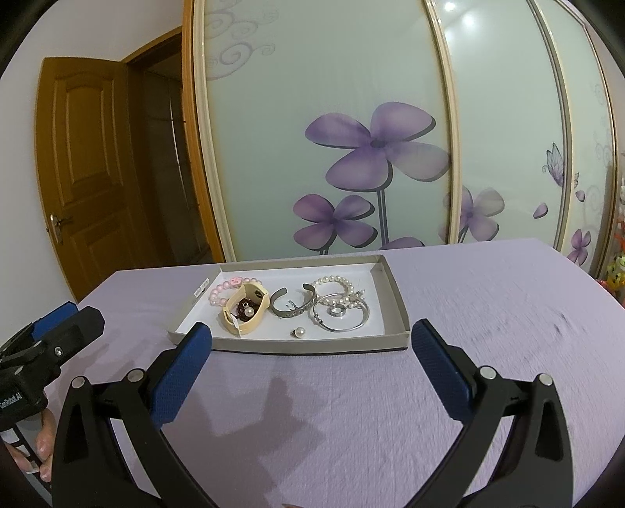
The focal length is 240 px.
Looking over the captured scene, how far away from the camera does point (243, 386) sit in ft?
0.705

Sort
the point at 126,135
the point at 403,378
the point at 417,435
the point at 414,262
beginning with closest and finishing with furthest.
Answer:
1. the point at 417,435
2. the point at 403,378
3. the point at 414,262
4. the point at 126,135

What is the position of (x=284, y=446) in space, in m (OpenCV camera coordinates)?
(-0.022, 0.160, 0.152)

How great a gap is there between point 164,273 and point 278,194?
43.4 centimetres

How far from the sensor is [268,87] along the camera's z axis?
24.02 inches

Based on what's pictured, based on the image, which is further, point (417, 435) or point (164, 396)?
point (417, 435)

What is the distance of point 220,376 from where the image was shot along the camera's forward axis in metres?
0.227

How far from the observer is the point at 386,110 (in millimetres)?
623

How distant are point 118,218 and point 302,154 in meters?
1.339

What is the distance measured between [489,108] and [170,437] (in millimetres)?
1151

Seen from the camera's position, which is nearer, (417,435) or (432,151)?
(417,435)

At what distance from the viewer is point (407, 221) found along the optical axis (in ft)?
2.538

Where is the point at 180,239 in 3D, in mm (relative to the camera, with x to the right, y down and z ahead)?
(-1270, -140, 2088)

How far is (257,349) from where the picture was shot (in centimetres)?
24.9

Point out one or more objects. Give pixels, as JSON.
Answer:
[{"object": "worktop", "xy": [514, 326]}]

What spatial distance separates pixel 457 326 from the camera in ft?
0.813

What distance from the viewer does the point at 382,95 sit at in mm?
603

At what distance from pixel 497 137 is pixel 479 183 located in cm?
21.2
